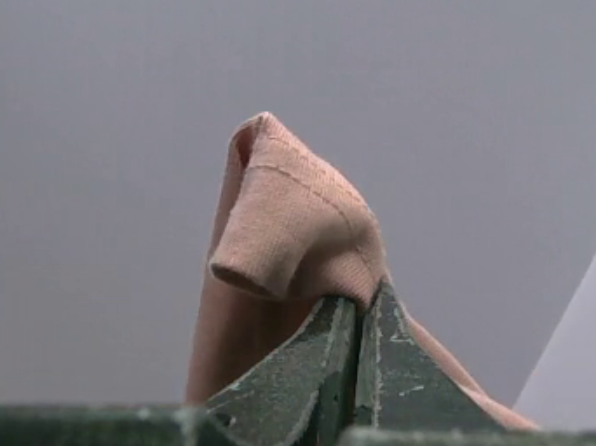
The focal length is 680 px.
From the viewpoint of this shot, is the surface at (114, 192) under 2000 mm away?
yep
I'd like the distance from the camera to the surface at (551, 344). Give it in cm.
Roughly 115.6 cm.
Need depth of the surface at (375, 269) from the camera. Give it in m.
Around 0.146 m.
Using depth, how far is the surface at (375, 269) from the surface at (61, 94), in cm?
Straight line: 71.3 cm.
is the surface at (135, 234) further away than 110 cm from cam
nope
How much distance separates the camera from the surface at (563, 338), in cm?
About 113.7 cm from the camera.
